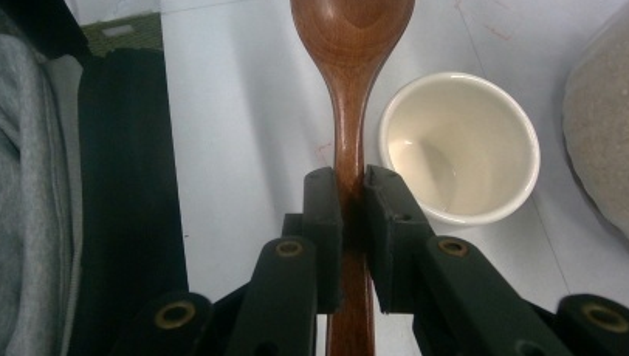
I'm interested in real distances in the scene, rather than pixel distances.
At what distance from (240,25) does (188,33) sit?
0.034 meters

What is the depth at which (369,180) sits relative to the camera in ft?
0.295

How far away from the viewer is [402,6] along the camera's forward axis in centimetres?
9.0

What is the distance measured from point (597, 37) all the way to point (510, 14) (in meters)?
0.060

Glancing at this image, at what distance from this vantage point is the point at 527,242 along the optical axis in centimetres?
18.8

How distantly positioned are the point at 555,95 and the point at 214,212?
0.735 ft

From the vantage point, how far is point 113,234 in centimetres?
25.2

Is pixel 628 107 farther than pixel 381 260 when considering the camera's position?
Yes

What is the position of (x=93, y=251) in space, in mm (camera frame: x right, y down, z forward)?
(-160, 53, 246)

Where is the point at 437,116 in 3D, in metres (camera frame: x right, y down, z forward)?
(0.060, -0.030, 0.162)

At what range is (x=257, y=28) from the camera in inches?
8.71

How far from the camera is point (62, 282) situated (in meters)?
0.229

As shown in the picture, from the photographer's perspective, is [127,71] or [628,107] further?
[127,71]

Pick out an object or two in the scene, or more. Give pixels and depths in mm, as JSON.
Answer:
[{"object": "small white cup", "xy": [457, 147], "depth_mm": 173}, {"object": "glossy brown wooden spoon", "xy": [350, 37], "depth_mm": 90}]

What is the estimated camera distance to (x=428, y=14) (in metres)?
0.226

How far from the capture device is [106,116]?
275mm

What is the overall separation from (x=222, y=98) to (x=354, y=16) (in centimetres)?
13.7

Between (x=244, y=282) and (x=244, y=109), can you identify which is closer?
(x=244, y=282)
